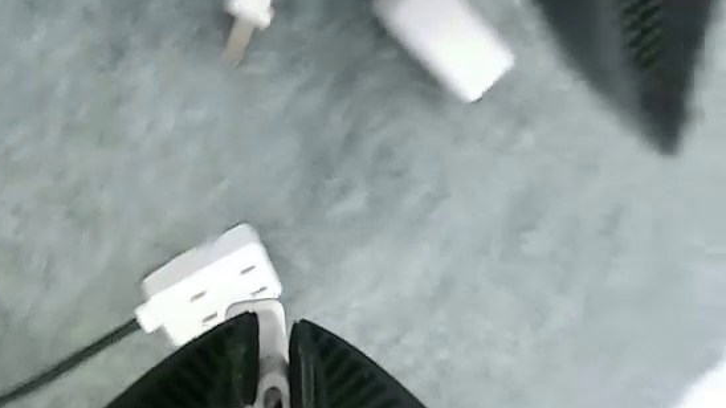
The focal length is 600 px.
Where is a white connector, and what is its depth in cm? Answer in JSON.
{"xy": [191, 293], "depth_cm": 23.0}
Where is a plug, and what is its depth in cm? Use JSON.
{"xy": [417, 7], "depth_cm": 20.2}
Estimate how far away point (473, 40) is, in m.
0.211
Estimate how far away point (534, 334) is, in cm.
33.2
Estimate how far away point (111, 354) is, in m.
0.252
